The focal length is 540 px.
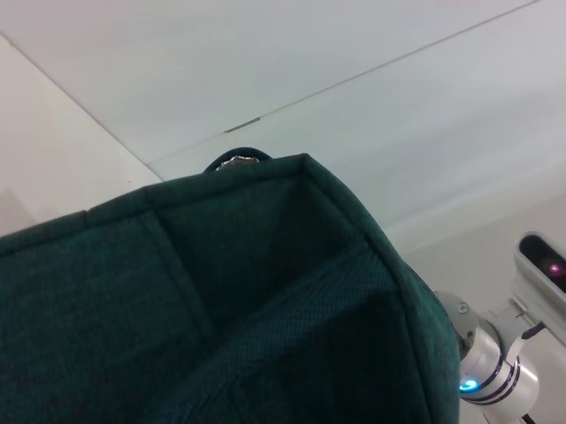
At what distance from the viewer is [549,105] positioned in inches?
32.94

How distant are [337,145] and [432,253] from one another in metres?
0.903

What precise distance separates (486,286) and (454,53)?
1.050 metres

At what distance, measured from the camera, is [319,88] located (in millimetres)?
596

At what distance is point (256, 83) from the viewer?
0.553m

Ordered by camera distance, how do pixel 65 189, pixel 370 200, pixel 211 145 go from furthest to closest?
pixel 370 200 > pixel 211 145 > pixel 65 189

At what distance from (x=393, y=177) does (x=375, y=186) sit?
1.35 inches

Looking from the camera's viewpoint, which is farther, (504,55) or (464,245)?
(464,245)

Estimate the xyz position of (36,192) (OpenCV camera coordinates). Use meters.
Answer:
(-0.160, -0.015, 0.362)

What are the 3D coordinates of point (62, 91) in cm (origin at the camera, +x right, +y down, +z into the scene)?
(-18.9, -10.9, 47.8)

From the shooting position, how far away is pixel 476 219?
1399 millimetres

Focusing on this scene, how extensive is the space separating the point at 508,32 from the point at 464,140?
27.3cm

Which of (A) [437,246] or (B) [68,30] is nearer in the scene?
(B) [68,30]

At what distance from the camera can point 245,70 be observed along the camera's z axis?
0.528 meters

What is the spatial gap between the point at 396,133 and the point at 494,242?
2.992 feet

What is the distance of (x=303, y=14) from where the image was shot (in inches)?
18.85

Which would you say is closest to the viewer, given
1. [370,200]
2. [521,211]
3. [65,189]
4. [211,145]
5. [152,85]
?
[65,189]

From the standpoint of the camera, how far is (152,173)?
659 millimetres

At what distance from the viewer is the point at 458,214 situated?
129.2 centimetres

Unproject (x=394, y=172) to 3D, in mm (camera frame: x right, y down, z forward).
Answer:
(194, -69, 891)

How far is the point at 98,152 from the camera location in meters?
0.510

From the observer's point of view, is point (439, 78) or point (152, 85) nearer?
point (152, 85)

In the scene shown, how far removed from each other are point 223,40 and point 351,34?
5.08 inches
